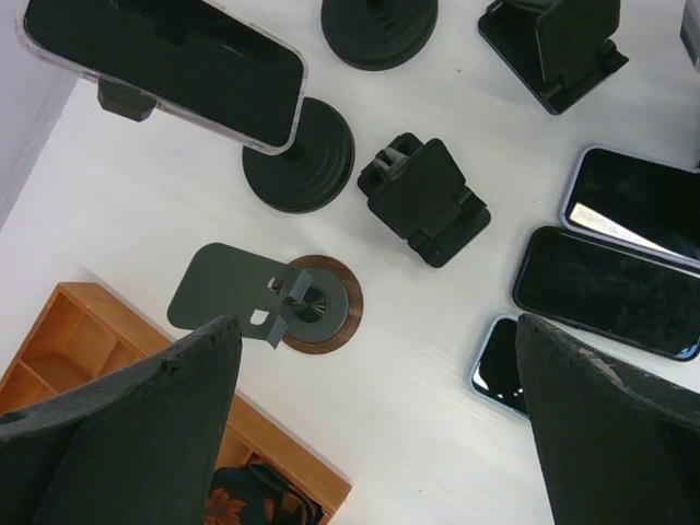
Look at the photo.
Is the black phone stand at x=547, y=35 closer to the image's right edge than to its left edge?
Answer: yes
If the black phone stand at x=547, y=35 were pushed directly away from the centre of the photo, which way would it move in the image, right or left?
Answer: right
